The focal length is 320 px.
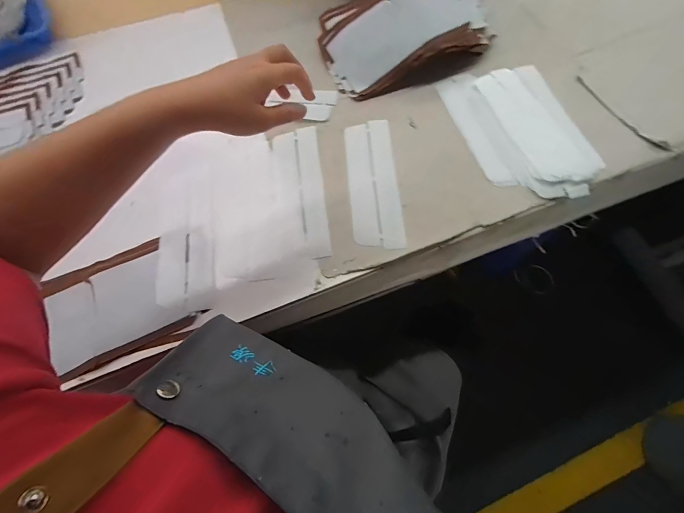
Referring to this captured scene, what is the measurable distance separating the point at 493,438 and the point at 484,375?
0.675 ft

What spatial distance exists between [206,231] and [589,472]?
1259 millimetres

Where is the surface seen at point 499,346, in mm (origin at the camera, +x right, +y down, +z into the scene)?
(594, 341, 1222)

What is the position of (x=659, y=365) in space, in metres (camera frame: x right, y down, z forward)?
(1.046, 0.360, 1.069)

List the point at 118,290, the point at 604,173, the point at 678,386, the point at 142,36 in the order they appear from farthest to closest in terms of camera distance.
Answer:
the point at 678,386 → the point at 142,36 → the point at 604,173 → the point at 118,290

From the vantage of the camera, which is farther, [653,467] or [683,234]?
[683,234]

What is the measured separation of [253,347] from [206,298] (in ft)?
0.541

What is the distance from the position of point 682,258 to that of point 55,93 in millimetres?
1942

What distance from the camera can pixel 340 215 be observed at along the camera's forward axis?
0.454 meters

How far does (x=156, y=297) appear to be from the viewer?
1.335 ft

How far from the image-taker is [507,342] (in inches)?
47.93

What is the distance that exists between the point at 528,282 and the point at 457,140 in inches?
37.03

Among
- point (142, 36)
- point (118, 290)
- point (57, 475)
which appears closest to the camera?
point (57, 475)

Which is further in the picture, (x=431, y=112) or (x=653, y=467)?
(x=653, y=467)

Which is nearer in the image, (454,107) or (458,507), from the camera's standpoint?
(454,107)

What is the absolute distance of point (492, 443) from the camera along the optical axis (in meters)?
1.052

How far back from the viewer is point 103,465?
0.529 ft

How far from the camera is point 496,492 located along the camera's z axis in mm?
961

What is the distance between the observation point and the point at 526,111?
1.649 ft

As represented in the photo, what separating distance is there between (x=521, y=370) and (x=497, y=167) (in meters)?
0.967

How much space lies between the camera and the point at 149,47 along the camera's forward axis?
2.062 ft

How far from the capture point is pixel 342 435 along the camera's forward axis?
0.249 meters

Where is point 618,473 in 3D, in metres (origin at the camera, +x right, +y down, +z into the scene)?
(0.816, 0.641, 0.957)
